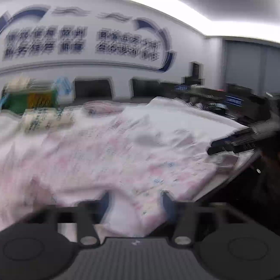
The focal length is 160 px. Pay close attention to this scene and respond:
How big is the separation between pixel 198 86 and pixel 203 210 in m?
1.605

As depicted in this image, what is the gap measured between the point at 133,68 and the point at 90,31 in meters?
1.142

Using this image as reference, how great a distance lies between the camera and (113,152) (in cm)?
31.4

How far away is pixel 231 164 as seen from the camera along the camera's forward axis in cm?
29.3

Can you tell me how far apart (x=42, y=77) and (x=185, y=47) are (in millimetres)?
3303

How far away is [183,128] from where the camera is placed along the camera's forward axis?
548 mm

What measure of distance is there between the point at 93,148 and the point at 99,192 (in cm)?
15.3

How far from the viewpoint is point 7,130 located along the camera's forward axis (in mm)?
356

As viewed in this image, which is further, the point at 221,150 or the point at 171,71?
the point at 171,71

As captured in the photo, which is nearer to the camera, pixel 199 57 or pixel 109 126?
pixel 109 126

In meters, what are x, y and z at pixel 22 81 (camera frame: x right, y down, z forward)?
(-1.324, -0.710, 1.376)

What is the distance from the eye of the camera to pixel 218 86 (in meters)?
3.940

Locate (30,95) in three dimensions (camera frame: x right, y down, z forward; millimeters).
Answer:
(-517, -230, 616)

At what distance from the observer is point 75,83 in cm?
164.5

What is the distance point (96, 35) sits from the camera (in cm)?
230.2

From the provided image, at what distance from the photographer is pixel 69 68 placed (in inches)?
89.59

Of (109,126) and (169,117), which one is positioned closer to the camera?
(109,126)
